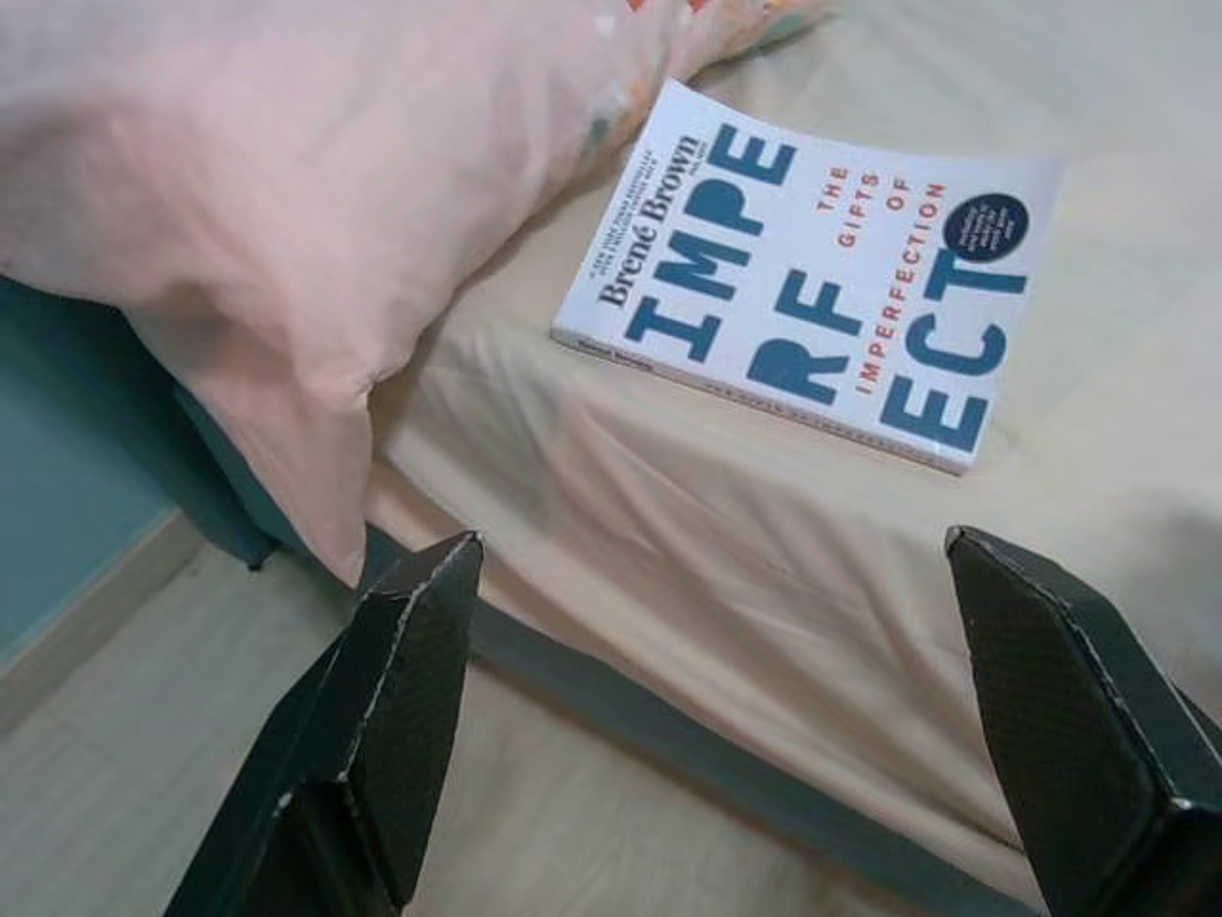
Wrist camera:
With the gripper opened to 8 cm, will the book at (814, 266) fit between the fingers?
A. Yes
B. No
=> B. No
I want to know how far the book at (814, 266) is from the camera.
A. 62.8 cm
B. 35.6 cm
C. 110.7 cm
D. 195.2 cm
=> B. 35.6 cm
